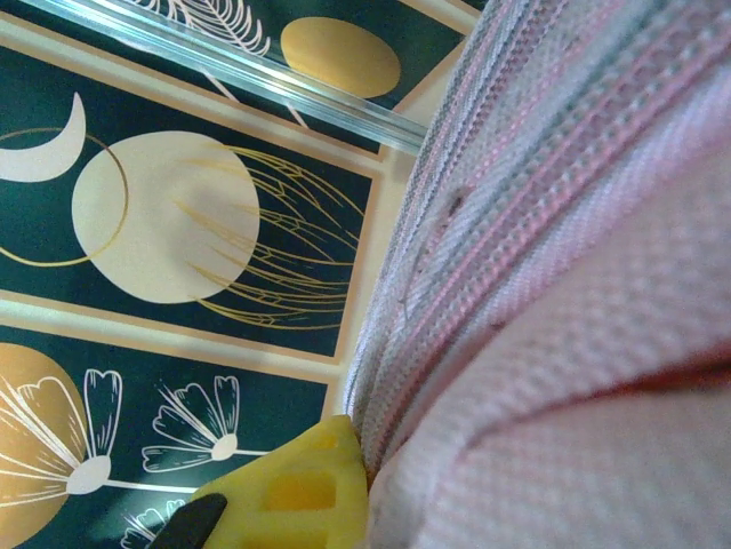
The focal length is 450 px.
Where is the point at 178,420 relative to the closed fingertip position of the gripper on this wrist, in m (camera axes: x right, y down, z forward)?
(-0.264, 0.163, 0.536)

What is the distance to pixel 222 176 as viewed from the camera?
0.68m

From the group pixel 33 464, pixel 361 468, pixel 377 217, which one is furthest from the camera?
pixel 377 217

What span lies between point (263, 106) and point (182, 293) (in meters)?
0.32

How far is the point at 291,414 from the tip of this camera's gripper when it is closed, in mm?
632

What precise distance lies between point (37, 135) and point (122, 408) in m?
0.38

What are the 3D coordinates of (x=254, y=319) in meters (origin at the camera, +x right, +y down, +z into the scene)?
(-0.168, 0.061, 0.681)

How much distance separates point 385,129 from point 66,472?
681 mm

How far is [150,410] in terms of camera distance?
61.7 cm

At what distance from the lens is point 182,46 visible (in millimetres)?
648

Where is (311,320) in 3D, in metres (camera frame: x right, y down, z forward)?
(-0.085, 0.066, 0.714)

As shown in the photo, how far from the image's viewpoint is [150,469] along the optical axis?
61.0cm

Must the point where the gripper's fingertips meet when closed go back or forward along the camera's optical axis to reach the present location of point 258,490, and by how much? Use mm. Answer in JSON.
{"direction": "back", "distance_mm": 28}

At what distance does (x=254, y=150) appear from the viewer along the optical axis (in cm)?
70.0

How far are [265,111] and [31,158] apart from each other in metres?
0.33

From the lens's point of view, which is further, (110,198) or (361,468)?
(110,198)

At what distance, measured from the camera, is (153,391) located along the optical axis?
62.1cm

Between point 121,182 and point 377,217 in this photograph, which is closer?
point 121,182

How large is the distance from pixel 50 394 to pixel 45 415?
0.03m

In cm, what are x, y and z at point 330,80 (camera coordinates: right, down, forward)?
(-5.4, -31.1, 70.5)

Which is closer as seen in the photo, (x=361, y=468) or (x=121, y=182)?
(x=361, y=468)

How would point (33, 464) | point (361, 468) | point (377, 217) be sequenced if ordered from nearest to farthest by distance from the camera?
point (361, 468) < point (33, 464) < point (377, 217)

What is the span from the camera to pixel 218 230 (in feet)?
2.20

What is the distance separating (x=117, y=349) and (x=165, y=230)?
0.18m

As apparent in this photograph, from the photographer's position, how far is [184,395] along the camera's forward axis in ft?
2.08

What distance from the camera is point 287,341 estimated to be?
0.70 metres

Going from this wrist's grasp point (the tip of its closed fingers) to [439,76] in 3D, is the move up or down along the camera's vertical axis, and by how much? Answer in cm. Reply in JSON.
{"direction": "up", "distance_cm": 32.4}
